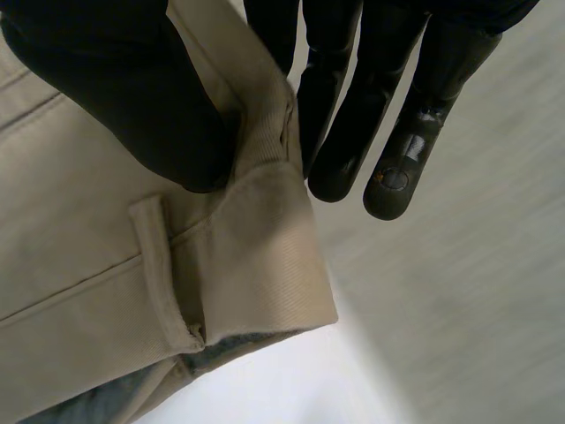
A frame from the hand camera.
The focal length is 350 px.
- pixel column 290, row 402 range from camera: 334 mm
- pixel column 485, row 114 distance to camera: 523 mm
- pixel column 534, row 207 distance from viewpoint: 505 mm
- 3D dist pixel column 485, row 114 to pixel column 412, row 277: 286 mm
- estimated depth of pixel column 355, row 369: 449 mm
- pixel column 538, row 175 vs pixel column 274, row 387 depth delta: 169 mm
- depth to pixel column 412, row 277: 600 mm
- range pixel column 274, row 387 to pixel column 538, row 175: 470 mm
